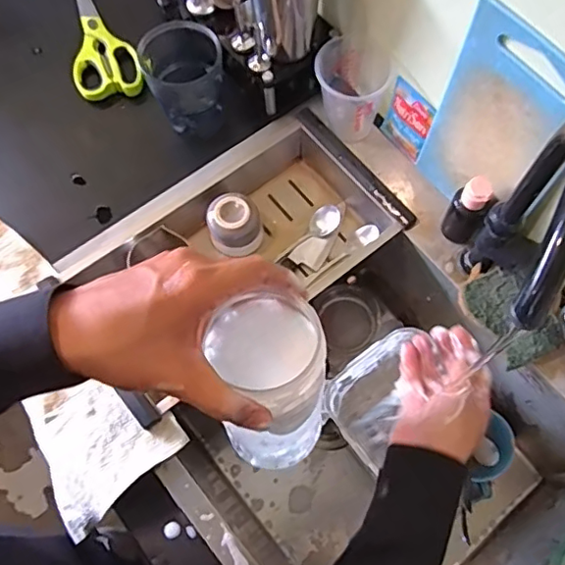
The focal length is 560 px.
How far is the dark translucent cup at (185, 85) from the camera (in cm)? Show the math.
Edges: (180, 20), (180, 135)
True span: about 13.4 cm
Span in the image = 135 - 20 = 115 px
Distance = focal length * true span / span in the image = 560 * 13.4 / 115 = 65.3 cm
